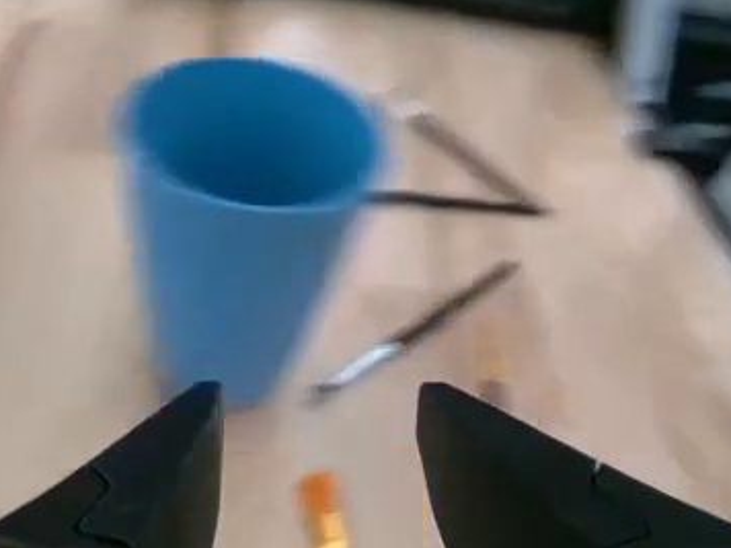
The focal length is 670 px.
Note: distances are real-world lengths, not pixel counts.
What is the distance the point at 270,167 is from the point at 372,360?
108 millimetres

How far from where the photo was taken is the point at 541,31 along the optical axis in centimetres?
64.5

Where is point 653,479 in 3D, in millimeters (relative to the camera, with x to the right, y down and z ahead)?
(125, 91, 310)

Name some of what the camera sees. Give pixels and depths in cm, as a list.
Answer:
- orange-ferruled brush [325, 544]: 24.3 cm
- cup [249, 216]: 18.2 cm

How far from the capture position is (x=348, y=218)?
7.91 inches

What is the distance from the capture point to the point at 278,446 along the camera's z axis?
269 mm

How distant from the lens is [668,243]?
0.447 meters

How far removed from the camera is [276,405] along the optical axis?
28.3 centimetres

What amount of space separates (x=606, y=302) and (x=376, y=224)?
0.438ft

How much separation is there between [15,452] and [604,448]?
25.3 centimetres

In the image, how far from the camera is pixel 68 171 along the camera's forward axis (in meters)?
0.355

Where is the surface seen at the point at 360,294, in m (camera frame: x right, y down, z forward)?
(-0.004, 0.011, 0.344)

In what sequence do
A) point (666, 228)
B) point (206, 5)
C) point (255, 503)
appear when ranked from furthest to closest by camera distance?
1. point (206, 5)
2. point (666, 228)
3. point (255, 503)

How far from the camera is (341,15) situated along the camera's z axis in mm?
578

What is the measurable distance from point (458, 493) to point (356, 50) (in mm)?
492

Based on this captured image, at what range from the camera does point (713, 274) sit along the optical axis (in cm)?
43.5

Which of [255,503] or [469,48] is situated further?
[469,48]

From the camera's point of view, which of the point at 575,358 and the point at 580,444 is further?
the point at 575,358
